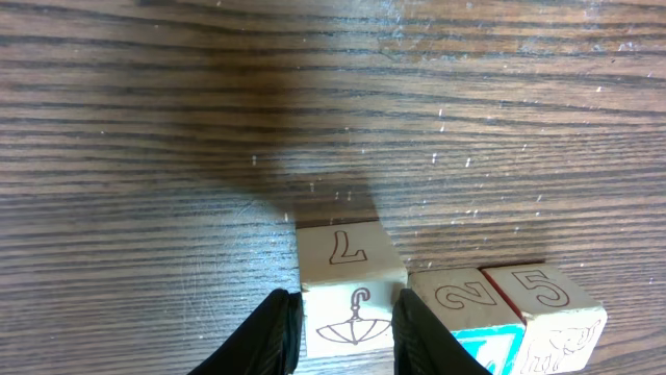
### Keeping the blue-faced cube at pixel (456, 292) where it is, which way must the tan cube at pixel (352, 267) be moved to reach it, right or left?
A: left B: right
B

### Check this for me: is the tan cube at pixel (352, 267) wider than 7 cm?
A: No B: Yes
A

